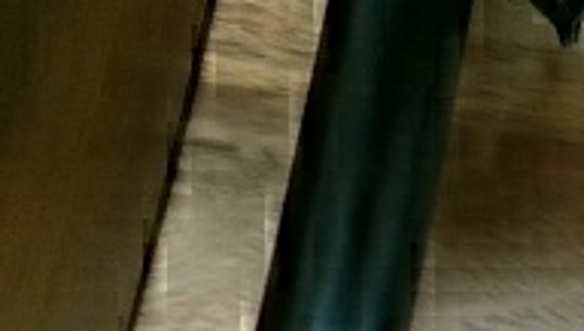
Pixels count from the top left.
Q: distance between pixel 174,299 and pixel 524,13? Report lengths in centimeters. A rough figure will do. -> 10 cm
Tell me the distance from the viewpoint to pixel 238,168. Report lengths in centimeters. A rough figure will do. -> 21 cm
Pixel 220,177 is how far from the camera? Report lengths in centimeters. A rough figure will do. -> 21 cm
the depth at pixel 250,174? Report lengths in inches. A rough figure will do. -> 8 in
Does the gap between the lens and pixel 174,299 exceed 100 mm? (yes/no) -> yes
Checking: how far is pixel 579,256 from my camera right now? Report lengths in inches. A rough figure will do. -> 7 in
